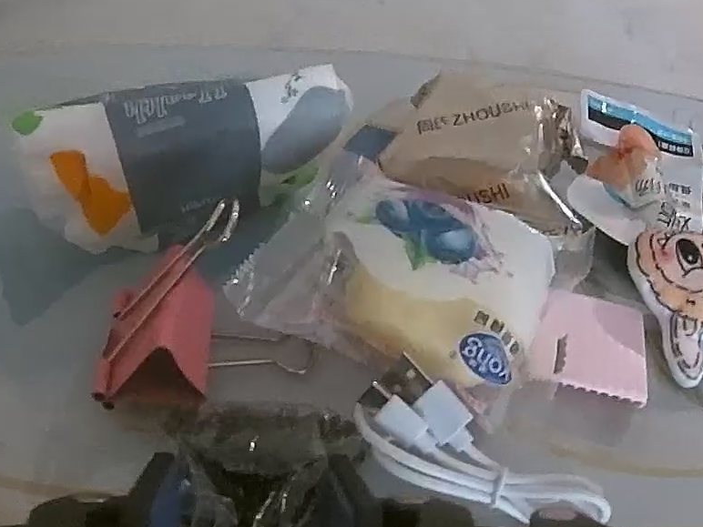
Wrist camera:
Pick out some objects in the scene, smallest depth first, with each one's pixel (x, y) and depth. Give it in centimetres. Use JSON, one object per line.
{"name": "white USB cable", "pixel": [427, 443], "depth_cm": 17.1}
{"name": "packaged bread", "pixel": [460, 288], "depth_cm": 18.4}
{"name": "pink binder clip", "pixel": [156, 350], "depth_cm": 18.8}
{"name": "brown snack package", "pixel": [471, 136], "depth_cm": 24.0}

